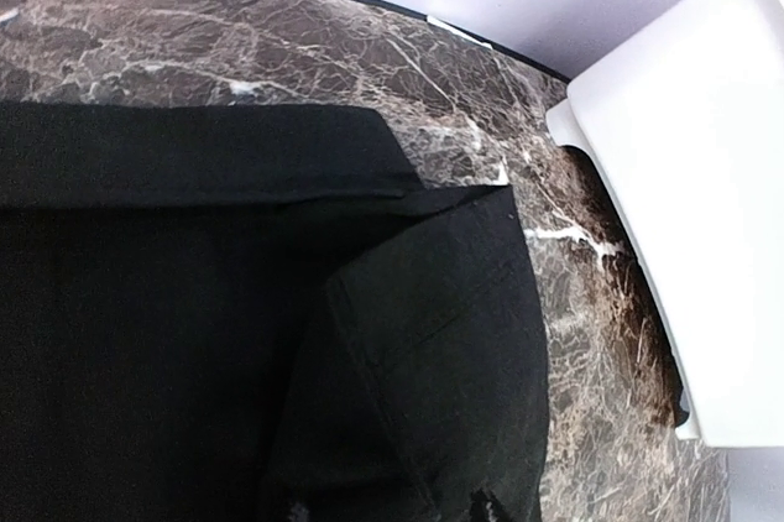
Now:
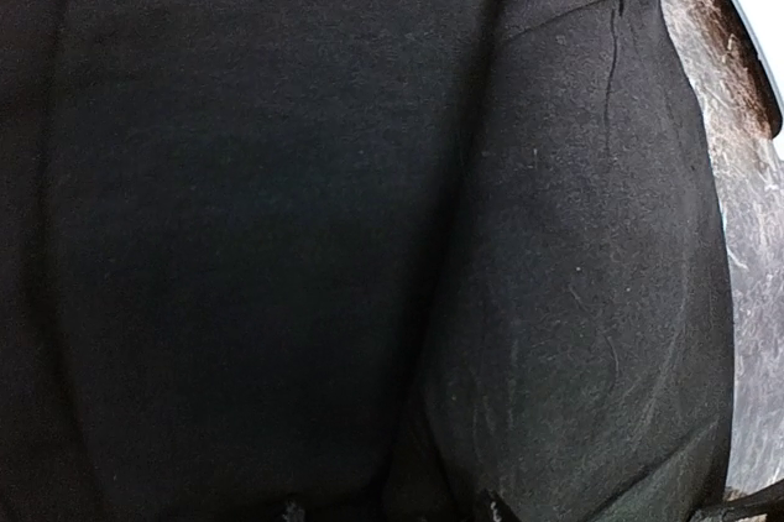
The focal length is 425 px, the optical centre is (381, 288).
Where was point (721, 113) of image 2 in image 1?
[609, 512]
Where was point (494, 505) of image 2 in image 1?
on the gripper
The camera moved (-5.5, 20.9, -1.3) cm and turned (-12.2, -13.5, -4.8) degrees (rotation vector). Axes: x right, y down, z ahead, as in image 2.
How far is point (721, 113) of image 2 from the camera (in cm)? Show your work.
Same point in image 1: (609, 512)
Lens distortion: too large to triangulate
Depth by eye ≈ 19.3 cm
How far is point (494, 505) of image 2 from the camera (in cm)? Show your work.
Same point in image 1: it moves with the camera, so can't triangulate
Depth by eye ≈ 8.1 cm
